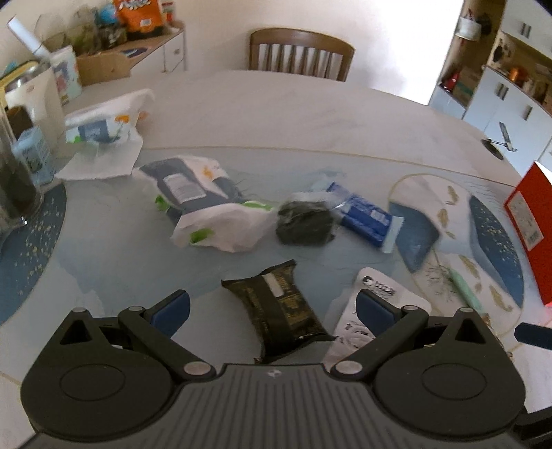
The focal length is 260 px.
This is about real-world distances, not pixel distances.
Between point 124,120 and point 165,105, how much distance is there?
0.14 metres

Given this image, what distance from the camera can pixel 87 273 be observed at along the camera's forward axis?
181 millimetres

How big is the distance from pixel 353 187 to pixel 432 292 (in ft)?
0.48

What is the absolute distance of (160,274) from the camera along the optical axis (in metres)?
0.19

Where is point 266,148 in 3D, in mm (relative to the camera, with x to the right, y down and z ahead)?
(-10, -101, 309)

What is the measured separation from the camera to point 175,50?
0.77 metres

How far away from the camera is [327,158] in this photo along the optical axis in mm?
312

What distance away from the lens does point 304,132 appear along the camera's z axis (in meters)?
0.34

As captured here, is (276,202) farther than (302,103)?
No

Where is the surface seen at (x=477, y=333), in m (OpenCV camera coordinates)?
(0.071, 0.036, 0.064)

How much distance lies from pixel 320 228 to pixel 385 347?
151mm

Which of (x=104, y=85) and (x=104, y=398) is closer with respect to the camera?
(x=104, y=398)

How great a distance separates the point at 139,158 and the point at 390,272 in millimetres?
302

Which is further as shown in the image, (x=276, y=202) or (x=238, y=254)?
(x=276, y=202)

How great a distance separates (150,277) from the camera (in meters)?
0.19

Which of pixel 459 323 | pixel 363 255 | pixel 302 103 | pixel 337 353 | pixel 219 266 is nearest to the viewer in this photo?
pixel 459 323

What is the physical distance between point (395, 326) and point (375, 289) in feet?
0.41

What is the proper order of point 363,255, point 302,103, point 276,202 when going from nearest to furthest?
1. point 363,255
2. point 276,202
3. point 302,103

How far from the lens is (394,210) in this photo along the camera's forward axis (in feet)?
0.89

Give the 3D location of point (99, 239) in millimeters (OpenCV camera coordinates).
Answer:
(-163, 8, 203)

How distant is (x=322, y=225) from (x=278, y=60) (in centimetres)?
106.8

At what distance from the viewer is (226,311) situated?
0.18 meters

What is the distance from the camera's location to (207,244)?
207 mm
